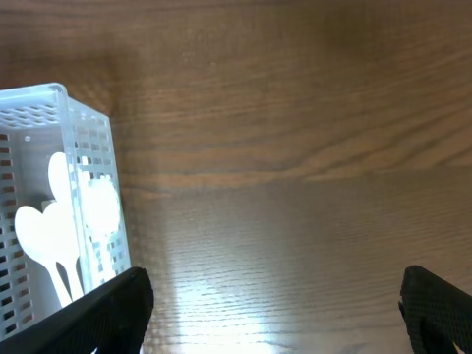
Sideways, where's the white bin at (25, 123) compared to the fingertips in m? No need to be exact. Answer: left: 0.25 m
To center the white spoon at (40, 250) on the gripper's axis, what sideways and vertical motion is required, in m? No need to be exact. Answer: left: 0.24 m and down: 0.13 m
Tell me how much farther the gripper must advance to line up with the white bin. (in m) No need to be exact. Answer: 0.24 m
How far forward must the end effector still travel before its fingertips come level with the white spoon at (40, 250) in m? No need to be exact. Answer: 0.19 m
